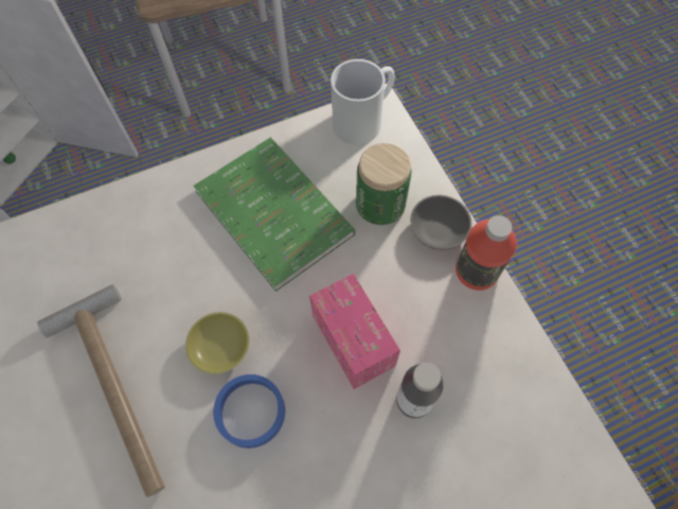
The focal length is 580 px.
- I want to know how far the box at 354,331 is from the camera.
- ~28.8 inches
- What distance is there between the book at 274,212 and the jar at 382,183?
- ~7.3 inches
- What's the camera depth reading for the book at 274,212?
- ~34.5 inches
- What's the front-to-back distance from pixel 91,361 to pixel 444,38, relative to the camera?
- ~58.4 inches
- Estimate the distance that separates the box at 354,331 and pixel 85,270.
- ~16.6 inches
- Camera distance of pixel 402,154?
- ~31.7 inches
